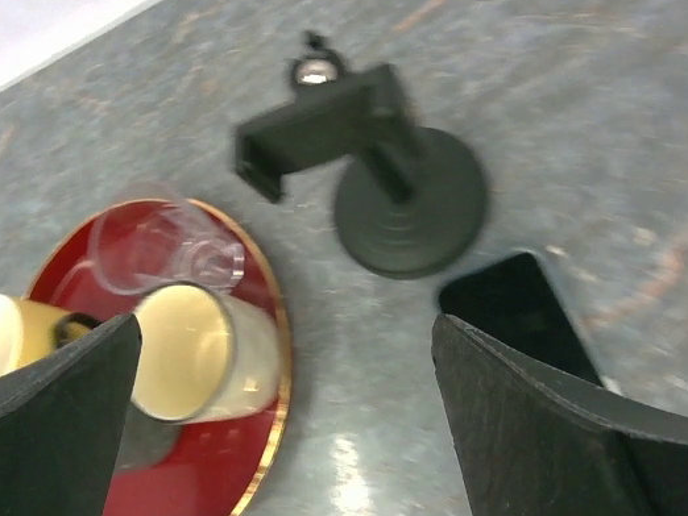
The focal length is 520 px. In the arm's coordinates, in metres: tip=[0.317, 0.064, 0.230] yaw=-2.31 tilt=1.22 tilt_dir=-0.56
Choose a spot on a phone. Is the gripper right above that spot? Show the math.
Phone: at (506, 299)
Going straight down, the gripper lands at: (439, 379)
Error right in the picture ≈ 0.047 m
Error up in the picture ≈ 0.046 m
Picture right, in the arm's axes = (cos(yaw), sin(yaw)) = (cos(-2.31), sin(-2.31)) = (-0.674, -0.739)
Picture up, in the arm's axes = (-sin(yaw), cos(yaw)) = (0.739, -0.674)
Move = error right · picture right + error up · picture up = 0.047 · (-0.674, -0.739) + 0.046 · (0.739, -0.674) = (0.002, -0.066) m
Target = tip + move = (0.317, 0.064) + (0.002, -0.066) = (0.319, -0.002) m
Distance to move = √(0.002² + (-0.066)²) = 0.066 m
Lined up (within 0.02 m)? 0.066 ≥ 0.02, so no
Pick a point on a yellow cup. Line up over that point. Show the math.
Yellow cup: at (1, 333)
Going straight down, the gripper lands at: (439, 379)
Error right in the picture ≈ -0.314 m
Error up in the picture ≈ 0.042 m
Picture right, in the arm's axes = (cos(yaw), sin(yaw)) = (cos(-2.31), sin(-2.31)) = (-0.674, -0.739)
Picture up, in the arm's axes = (-sin(yaw), cos(yaw)) = (0.739, -0.674)
Move = error right · picture right + error up · picture up = -0.314 · (-0.674, -0.739) + 0.042 · (0.739, -0.674) = (0.243, 0.204) m
Target = tip + move = (0.317, 0.064) + (0.243, 0.204) = (0.560, 0.268) m
Distance to move = √(0.243² + 0.204²) = 0.317 m
Already lined up (within 0.02 m)? 0.317 ≥ 0.02, so no
